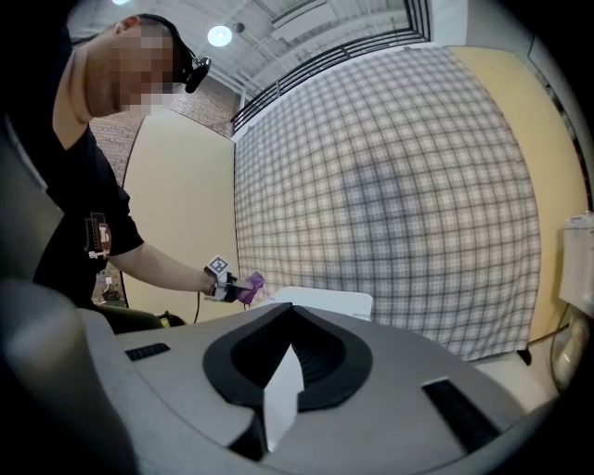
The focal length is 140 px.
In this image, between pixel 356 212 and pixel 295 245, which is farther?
pixel 295 245

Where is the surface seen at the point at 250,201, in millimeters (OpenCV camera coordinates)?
(-369, -263, 1058)

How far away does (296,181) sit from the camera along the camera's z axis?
0.778 metres

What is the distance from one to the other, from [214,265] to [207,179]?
876 mm

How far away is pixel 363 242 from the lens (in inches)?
22.90

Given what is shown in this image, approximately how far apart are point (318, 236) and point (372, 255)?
0.895 ft

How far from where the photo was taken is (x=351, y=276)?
0.610 m

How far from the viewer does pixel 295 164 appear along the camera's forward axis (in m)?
0.780

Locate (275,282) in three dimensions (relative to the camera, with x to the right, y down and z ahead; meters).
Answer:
(-0.143, 0.313, 0.890)

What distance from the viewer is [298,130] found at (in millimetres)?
761

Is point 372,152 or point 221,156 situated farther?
point 221,156

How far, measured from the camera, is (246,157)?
110.2cm

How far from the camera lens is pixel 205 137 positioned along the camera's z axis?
946 millimetres

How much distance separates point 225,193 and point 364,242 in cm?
114.8

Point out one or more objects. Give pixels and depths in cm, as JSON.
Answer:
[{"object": "toilet", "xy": [325, 299], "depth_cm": 49.5}, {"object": "cloth", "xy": [246, 297], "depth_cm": 48.8}]

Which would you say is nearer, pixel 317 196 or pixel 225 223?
pixel 317 196

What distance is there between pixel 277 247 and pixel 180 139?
1114 mm

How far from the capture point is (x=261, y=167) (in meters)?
0.974
